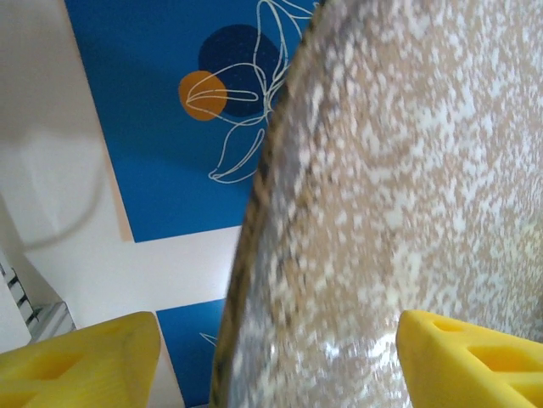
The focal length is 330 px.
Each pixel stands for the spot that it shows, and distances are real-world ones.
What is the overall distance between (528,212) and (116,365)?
7.96 inches

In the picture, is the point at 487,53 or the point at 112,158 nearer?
the point at 487,53

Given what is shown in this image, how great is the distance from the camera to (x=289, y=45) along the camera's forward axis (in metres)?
0.419

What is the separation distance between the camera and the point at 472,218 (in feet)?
0.474

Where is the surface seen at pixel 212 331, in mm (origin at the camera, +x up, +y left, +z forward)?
(-216, 100, 560)

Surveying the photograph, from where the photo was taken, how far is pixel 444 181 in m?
0.128

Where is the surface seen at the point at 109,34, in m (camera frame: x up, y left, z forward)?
(0.196, 0.189, 0.383)

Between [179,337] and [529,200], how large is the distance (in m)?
0.529

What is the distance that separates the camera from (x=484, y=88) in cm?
12.7

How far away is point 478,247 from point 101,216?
452mm

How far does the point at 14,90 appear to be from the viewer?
388mm

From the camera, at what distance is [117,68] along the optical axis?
39.7cm

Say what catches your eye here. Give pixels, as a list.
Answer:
- plate (408, 212)

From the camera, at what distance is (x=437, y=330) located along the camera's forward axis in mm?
76

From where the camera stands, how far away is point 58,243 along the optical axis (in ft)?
1.524

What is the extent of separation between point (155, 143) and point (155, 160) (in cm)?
2.3

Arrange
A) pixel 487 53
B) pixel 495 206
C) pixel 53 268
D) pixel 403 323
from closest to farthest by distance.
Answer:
pixel 403 323 → pixel 487 53 → pixel 495 206 → pixel 53 268

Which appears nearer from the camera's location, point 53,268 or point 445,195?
point 445,195
